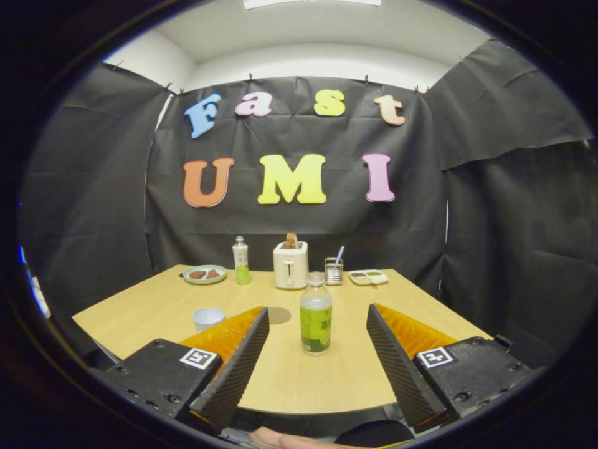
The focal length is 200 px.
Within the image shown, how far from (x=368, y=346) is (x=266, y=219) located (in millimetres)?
791

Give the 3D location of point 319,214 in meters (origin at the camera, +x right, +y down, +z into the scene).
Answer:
(0.101, -0.054, 0.977)

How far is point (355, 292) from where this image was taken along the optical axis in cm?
64.8

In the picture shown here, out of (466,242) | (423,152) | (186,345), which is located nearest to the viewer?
(186,345)

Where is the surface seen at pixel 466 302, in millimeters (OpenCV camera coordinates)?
(853, 463, 679)

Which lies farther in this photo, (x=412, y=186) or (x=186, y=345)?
(x=412, y=186)

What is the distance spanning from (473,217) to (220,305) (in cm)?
116.3

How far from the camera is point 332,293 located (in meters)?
0.650

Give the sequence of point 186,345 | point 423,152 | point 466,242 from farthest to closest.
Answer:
point 423,152 → point 466,242 → point 186,345

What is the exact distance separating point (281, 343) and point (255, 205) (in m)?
0.759

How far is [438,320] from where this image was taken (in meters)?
0.370

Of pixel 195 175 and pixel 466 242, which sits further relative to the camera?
pixel 195 175

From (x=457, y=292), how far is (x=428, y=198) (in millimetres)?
627

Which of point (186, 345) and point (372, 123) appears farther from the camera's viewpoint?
point (372, 123)

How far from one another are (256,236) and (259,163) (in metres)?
0.435

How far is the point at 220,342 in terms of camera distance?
0.090 m

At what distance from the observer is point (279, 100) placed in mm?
986

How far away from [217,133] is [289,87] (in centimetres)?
56.2

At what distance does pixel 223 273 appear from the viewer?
0.794m

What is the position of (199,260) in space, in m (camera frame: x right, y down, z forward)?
(-0.554, 0.223, 0.990)

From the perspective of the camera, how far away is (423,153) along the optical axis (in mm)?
930

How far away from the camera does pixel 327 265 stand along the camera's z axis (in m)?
0.772

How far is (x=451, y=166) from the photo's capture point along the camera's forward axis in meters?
0.831
